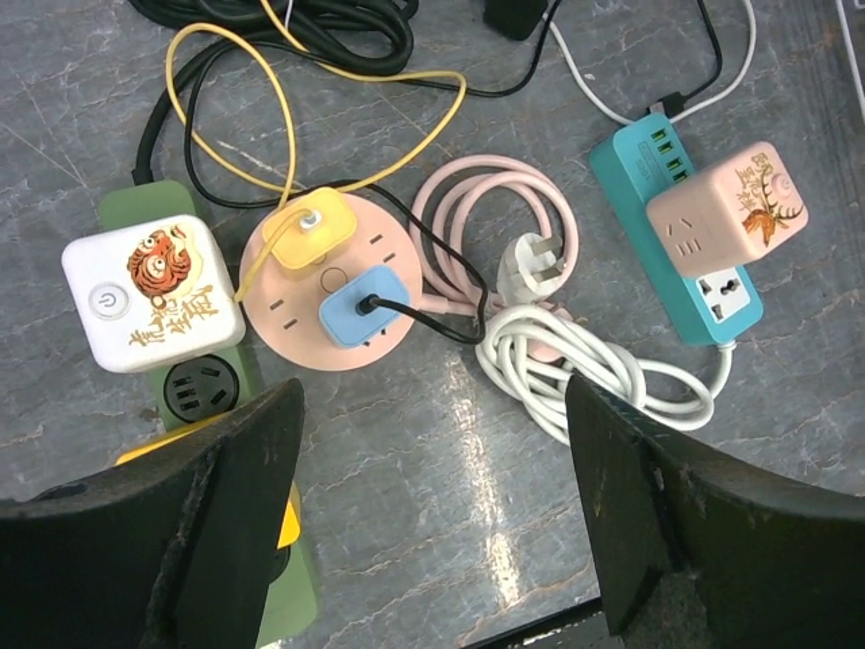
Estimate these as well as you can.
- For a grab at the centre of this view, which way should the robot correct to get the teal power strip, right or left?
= right
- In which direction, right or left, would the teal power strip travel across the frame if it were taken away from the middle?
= right
